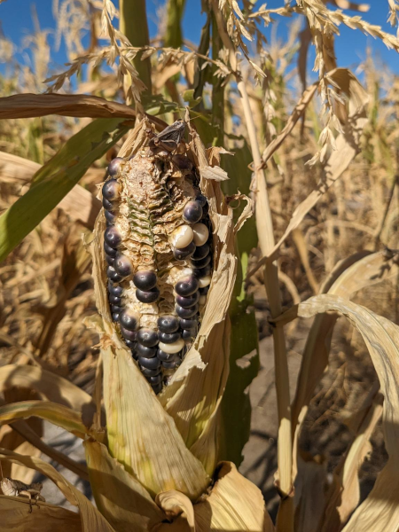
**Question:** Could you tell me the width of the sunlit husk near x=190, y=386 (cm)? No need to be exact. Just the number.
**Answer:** 6

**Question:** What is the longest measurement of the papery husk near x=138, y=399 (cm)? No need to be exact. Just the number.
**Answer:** 17

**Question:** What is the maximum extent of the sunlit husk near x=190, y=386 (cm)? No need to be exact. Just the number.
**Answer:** 17

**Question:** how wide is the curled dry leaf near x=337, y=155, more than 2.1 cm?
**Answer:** Yes

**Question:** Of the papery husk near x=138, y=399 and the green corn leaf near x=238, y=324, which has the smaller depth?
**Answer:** papery husk

